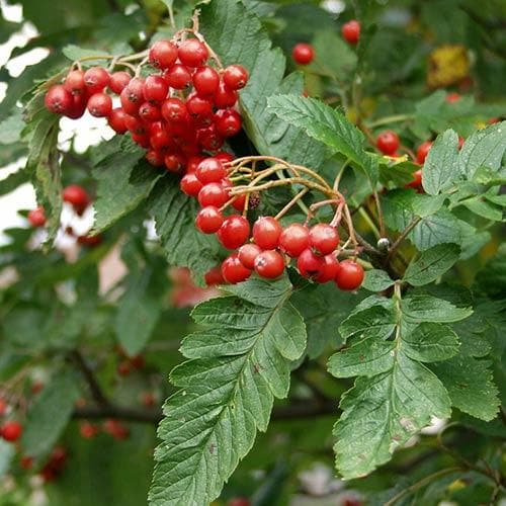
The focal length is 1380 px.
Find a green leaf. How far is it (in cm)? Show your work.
Pixel: (326, 129)
Opposite edges: (276, 95), (377, 168)
Span in the image = √((377 - 276)² + (168 - 95)²) = 125 px
Actual span ≈ 3.6 cm
Distance = focal length × actual span / span in the image = 1380 × 3.6 / 125 = 39.7 cm
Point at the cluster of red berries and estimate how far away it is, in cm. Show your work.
Pixel: (161, 101)
Opposite edges: (46, 95), (234, 105)
Span in the image = √((234 - 46)² + (105 - 95)²) = 188 px
Actual span ≈ 5.6 cm
Distance = focal length × actual span / span in the image = 1380 × 5.6 / 188 = 41.1 cm
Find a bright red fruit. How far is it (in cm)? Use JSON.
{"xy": [234, 232], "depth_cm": 38.7}
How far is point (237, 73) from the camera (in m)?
0.41
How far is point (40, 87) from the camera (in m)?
0.42
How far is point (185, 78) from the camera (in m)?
0.40
